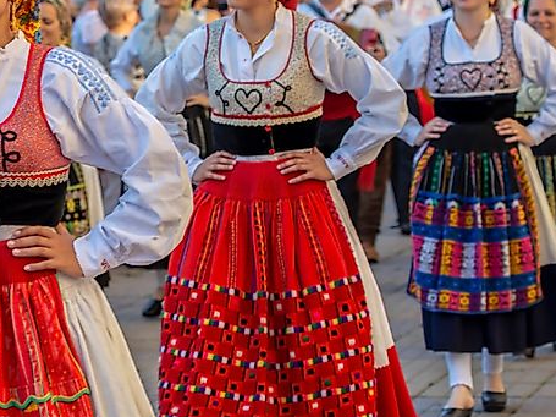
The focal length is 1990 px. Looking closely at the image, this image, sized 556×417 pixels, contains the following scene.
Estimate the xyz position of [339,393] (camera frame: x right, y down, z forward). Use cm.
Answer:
(18, 55, 590)

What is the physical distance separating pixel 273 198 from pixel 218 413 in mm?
667

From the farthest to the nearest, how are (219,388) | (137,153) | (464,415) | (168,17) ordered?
(168,17) > (464,415) > (219,388) > (137,153)

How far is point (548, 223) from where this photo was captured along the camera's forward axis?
26.6 feet

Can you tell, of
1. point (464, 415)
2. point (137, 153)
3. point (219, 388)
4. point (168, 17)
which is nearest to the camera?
point (137, 153)

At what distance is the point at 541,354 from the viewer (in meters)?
9.26

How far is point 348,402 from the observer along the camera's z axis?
19.4ft

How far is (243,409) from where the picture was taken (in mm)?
5898

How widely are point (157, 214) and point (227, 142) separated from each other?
1799 mm

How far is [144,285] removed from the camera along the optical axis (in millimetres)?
11933

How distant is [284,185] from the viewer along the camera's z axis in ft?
19.7

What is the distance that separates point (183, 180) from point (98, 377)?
470 millimetres

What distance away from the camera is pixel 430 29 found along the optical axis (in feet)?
25.3

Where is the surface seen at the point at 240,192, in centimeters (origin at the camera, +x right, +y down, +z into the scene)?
(-12, -5, 604)

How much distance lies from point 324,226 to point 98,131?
1.77m

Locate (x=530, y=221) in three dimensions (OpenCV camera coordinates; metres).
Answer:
(0.99, 0.05, 7.82)

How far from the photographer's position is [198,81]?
246 inches

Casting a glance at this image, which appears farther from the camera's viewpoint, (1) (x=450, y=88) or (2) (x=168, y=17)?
(2) (x=168, y=17)

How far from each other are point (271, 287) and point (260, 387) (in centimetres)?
30

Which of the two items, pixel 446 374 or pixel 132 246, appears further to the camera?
pixel 446 374

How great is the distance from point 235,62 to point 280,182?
395 millimetres

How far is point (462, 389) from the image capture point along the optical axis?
7.63 m

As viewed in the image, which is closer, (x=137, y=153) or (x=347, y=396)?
(x=137, y=153)
